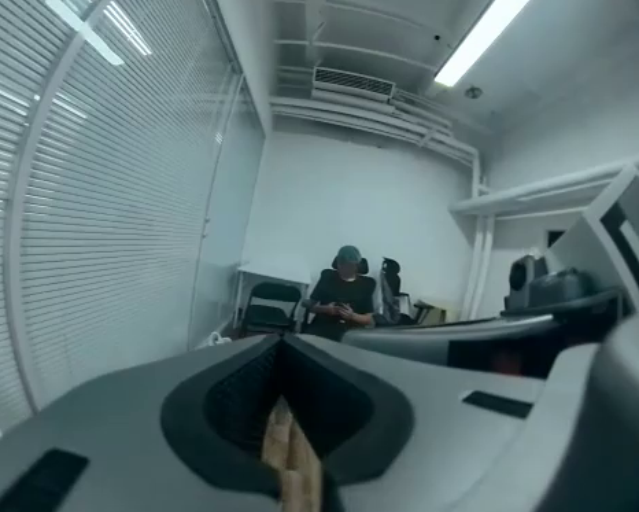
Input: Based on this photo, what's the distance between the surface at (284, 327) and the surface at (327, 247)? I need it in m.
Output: Roughly 1.020 metres.
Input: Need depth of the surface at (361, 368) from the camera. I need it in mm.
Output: Roughly 71 millimetres.
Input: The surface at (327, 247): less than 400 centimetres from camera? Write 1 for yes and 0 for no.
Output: 1
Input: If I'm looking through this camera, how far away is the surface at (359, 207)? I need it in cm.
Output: Roughly 239.4 centimetres.
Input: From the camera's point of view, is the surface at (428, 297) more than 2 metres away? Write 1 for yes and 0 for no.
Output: 1
